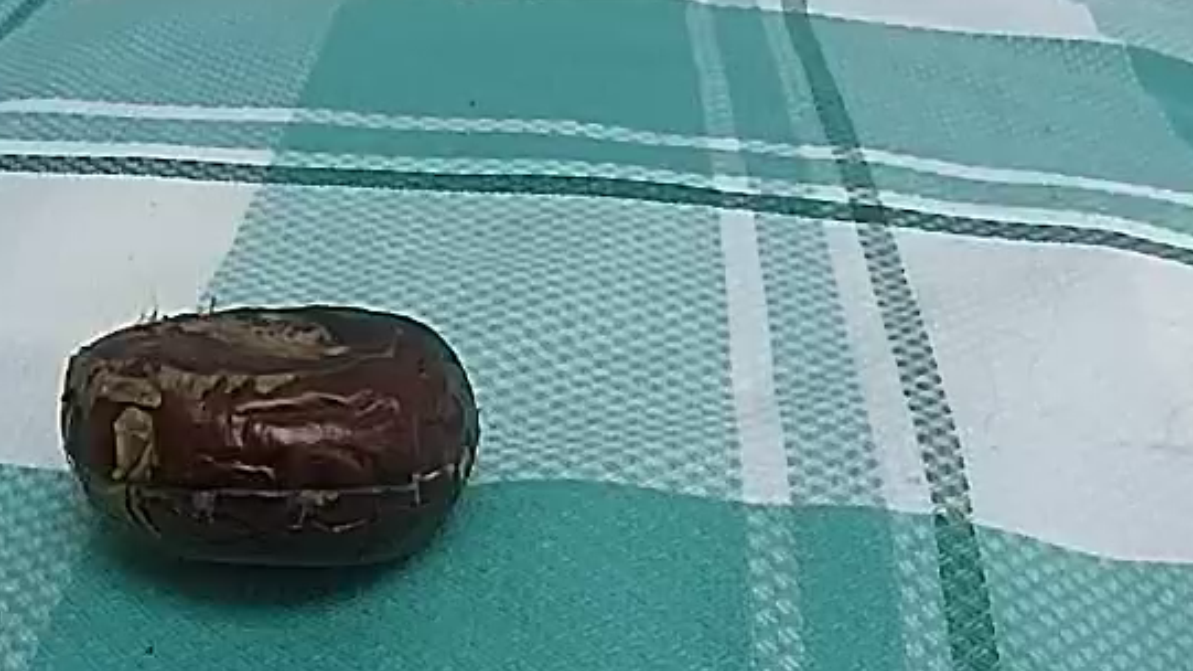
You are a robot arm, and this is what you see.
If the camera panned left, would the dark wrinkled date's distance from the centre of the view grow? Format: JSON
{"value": "no"}
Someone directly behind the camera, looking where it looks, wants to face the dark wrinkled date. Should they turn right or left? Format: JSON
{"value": "left"}
